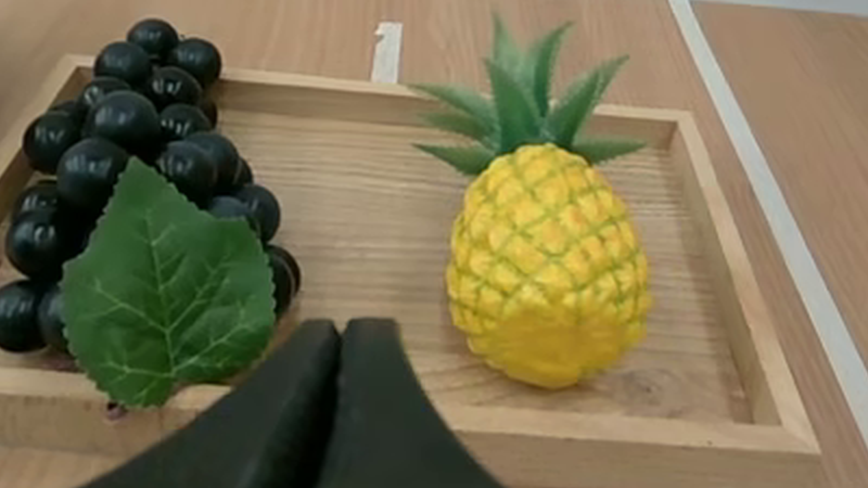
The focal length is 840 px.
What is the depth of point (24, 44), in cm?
38.9
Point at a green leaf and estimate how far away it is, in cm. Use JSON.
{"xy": [166, 285], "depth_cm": 21.7}
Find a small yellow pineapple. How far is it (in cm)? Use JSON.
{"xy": [543, 254], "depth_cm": 21.9}
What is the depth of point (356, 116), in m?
0.347
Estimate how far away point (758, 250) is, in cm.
32.2
